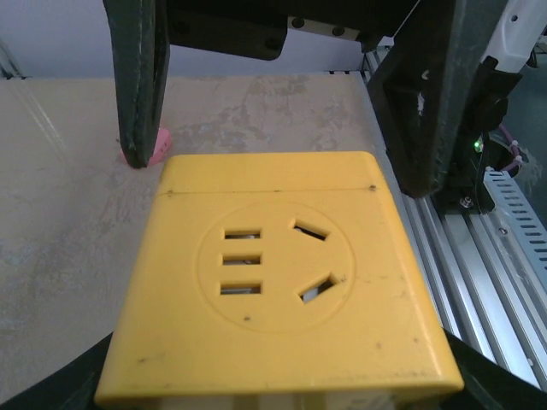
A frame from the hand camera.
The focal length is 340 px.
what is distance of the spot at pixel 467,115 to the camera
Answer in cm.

Close to 36.3cm.

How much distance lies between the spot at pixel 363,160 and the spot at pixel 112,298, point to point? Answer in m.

It comes to 0.336m.

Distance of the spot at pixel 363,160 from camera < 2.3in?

No

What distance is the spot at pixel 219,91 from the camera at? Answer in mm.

Somewhere near 580mm.

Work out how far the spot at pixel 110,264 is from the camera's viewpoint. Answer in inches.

It's about 14.4in away.

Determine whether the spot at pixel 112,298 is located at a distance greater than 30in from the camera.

No

